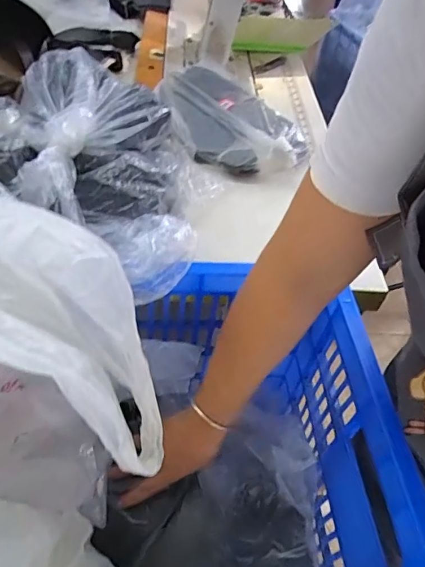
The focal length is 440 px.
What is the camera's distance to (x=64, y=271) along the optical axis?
12.43 inches

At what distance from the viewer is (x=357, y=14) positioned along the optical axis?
1.623 meters

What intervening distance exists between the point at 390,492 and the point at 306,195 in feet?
0.836

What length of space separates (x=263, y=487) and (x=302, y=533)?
0.068 m

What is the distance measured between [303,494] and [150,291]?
0.342m

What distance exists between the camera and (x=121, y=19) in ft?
3.045

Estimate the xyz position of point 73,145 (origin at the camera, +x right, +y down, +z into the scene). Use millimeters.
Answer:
(-138, -136, 441)

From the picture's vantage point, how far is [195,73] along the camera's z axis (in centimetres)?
76.5

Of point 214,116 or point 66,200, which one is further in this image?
point 214,116

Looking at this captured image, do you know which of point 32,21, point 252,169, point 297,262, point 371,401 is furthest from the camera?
point 32,21

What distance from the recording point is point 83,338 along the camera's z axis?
34.2cm

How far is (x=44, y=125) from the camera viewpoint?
0.455m

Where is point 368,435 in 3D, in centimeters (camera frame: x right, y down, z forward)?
(14.4, 14.0, 41.0)

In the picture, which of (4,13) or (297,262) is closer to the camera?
(297,262)

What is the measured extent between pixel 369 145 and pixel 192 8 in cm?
85.5

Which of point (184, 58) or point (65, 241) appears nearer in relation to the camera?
point (65, 241)

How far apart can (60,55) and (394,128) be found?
1.398ft

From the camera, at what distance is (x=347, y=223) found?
0.341m

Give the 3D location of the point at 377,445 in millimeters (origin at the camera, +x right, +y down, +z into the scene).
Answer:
(146, 144, 393)

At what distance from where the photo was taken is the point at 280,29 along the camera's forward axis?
0.875 m

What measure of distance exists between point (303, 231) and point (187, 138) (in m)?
0.377

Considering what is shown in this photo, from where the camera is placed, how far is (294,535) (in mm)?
506

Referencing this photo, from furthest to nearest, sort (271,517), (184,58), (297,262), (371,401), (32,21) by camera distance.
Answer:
(184,58)
(32,21)
(271,517)
(371,401)
(297,262)
